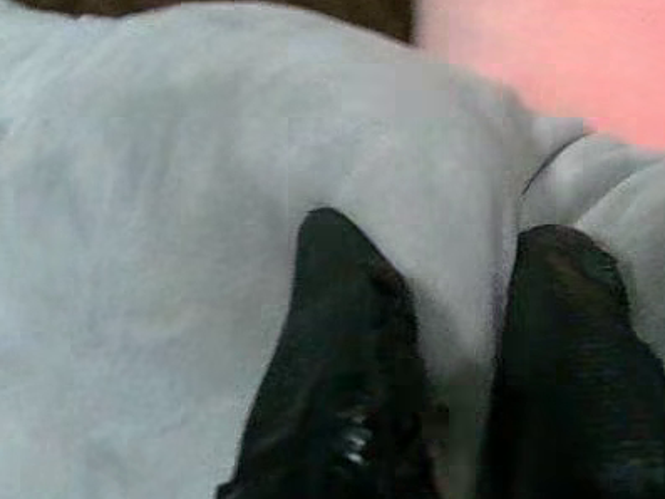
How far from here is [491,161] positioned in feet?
0.304

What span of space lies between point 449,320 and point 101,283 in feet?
0.300

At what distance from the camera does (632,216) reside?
0.289 ft

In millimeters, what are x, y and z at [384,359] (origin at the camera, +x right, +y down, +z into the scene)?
(5, 10, 64)

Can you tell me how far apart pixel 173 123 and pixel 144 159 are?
10 millimetres

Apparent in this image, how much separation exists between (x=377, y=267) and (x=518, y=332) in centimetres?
1.6

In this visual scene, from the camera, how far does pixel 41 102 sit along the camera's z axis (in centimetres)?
17.4

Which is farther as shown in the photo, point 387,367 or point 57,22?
point 57,22

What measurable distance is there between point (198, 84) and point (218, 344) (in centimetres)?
4.8

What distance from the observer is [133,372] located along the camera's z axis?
136 millimetres

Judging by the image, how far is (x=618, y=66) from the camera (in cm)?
25.4

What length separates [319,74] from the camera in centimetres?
11.1

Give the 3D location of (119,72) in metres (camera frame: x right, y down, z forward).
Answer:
(-0.047, -0.039, 0.153)

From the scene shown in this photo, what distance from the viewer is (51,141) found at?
165mm

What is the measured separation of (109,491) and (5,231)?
0.232 ft

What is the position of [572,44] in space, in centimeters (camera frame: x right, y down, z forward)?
(9.8, -8.4, 26.7)

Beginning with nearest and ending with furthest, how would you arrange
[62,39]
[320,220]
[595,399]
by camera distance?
[595,399] → [320,220] → [62,39]

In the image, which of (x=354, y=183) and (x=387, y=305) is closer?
(x=387, y=305)

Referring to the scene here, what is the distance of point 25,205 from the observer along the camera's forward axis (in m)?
0.170

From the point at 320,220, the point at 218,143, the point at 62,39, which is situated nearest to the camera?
the point at 320,220

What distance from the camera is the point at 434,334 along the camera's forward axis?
0.250 feet

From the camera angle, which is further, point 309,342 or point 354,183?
point 354,183

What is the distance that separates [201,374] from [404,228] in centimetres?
5.4
